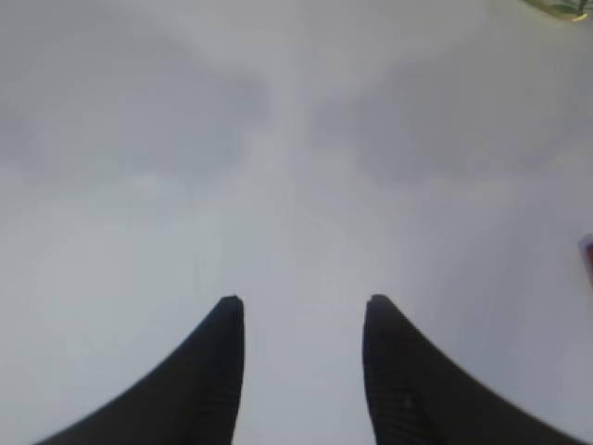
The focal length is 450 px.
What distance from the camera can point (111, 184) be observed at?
8.48 inches

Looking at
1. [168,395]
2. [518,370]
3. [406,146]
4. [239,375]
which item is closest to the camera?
[168,395]

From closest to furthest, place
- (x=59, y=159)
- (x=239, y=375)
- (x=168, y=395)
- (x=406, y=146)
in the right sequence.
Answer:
(x=168, y=395)
(x=239, y=375)
(x=59, y=159)
(x=406, y=146)

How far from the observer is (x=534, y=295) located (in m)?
0.256

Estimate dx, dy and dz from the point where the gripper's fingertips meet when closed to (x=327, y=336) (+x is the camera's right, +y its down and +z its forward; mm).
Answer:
(14, 37, 122)

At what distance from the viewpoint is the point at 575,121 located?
0.804 ft

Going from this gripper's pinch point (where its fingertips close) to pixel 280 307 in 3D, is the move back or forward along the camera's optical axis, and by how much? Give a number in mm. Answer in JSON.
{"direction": "forward", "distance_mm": 115}

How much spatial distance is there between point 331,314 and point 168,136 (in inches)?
4.81

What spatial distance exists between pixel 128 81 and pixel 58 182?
5.7 centimetres

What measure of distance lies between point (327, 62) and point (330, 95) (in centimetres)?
1.5

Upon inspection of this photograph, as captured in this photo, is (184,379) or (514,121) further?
(514,121)

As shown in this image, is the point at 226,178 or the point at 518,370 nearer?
the point at 226,178

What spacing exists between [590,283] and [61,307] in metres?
0.282

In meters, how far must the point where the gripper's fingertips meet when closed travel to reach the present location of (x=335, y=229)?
0.117

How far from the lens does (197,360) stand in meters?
0.086

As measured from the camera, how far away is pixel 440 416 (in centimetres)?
6.8

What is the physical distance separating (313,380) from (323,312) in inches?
1.49

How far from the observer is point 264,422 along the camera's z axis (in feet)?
0.802

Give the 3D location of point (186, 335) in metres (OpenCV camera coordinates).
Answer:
(-0.055, 0.064, 0.231)

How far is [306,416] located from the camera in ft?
0.811

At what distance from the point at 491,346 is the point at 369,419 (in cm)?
7.9

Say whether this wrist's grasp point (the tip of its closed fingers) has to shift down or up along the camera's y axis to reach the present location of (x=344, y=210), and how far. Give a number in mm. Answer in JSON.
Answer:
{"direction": "up", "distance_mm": 30}

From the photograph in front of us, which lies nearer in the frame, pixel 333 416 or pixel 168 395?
pixel 168 395

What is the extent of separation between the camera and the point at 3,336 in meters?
0.219

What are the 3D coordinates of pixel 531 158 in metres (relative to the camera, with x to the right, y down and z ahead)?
(0.125, -0.026, 0.244)

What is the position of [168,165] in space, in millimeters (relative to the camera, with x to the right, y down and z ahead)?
(-61, -20, 218)

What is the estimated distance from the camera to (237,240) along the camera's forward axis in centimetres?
22.8
